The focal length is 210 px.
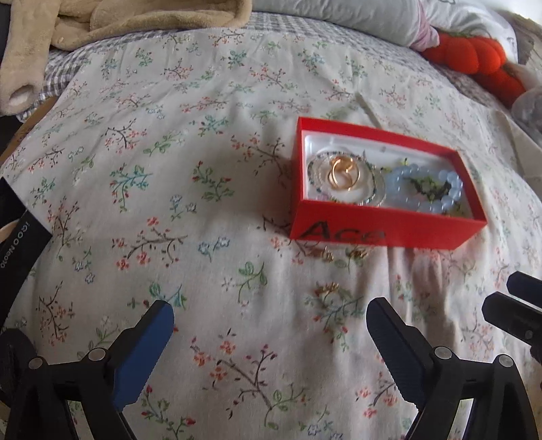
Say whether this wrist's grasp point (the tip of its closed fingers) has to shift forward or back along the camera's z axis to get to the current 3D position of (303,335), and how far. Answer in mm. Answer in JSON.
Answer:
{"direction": "forward", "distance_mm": 36}

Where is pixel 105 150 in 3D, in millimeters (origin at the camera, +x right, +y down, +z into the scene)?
(-184, -87, 223)

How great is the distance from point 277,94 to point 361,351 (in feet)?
1.118

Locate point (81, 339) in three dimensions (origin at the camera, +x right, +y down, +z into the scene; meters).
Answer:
(-0.143, 0.084, 0.133)

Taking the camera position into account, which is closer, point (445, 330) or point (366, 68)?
point (445, 330)

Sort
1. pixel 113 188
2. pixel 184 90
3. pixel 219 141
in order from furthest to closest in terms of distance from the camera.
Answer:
pixel 184 90 > pixel 219 141 > pixel 113 188

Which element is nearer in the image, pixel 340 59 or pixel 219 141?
pixel 219 141

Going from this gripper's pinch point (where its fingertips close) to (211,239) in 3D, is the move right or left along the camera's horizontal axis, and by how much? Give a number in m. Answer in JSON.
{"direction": "left", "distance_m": 0.046}

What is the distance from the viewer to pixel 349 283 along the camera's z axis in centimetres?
19.1

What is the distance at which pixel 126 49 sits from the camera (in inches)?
13.22

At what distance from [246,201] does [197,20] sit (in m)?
0.391

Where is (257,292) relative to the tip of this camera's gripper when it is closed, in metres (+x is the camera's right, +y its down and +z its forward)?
(-0.010, 0.012, 0.048)

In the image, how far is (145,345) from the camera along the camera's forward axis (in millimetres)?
81

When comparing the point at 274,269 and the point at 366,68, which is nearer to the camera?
the point at 274,269

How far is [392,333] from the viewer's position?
0.084 m

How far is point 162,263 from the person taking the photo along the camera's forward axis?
0.175 meters

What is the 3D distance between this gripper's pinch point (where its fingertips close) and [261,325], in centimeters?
5.0

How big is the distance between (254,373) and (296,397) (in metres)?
0.033

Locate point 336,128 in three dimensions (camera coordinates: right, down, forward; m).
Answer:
(0.059, -0.090, 0.208)

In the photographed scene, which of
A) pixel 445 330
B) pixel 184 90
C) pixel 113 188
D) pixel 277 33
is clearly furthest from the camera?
pixel 277 33

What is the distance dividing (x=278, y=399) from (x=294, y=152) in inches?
7.87

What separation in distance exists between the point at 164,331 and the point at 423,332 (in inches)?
7.83

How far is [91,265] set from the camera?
0.537 feet

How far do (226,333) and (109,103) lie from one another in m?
0.359

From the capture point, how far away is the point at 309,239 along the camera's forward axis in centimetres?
20.5

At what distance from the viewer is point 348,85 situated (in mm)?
363

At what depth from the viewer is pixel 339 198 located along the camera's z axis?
0.188 metres
